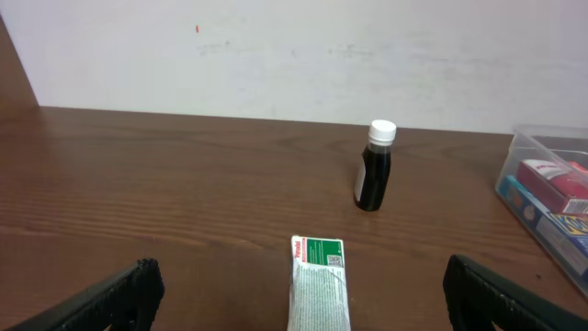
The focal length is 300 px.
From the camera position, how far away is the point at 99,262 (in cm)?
29.8

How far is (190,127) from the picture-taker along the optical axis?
576 mm

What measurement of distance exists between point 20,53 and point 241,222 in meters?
0.609

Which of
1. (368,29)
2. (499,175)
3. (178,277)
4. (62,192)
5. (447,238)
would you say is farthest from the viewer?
(368,29)

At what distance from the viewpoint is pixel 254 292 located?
0.915ft

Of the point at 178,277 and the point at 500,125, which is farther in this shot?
the point at 500,125

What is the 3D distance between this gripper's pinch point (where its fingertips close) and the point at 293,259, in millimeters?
187

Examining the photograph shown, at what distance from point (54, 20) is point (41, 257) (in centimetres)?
48.8

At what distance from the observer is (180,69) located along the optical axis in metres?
0.586

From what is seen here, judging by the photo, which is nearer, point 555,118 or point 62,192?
point 62,192

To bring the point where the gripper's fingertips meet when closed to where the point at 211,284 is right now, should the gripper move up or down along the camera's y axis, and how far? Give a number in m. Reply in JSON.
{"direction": "down", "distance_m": 0.079}

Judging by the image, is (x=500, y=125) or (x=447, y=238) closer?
(x=447, y=238)

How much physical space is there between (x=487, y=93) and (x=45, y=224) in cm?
73.0

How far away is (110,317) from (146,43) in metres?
0.613

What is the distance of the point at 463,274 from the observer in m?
0.085

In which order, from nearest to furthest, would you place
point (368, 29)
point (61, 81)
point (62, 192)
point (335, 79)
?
point (62, 192)
point (368, 29)
point (335, 79)
point (61, 81)

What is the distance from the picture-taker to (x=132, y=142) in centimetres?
51.6

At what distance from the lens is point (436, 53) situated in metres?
0.541

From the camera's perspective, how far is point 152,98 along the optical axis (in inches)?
24.44

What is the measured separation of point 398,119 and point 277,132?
0.821 ft

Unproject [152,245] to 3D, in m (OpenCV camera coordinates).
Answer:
(-0.156, 0.086, 0.320)

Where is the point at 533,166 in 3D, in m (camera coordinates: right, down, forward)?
(0.302, 0.001, 0.376)

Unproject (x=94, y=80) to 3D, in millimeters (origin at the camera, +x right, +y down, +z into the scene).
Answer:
(-416, -177, 608)

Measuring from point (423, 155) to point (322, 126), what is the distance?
0.200 meters

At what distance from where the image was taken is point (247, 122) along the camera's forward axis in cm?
60.4

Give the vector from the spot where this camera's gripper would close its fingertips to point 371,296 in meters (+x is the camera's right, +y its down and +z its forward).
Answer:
(0.072, 0.089, 0.186)

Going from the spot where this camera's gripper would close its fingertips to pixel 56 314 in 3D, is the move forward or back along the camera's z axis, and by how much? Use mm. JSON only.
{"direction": "back", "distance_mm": 35}
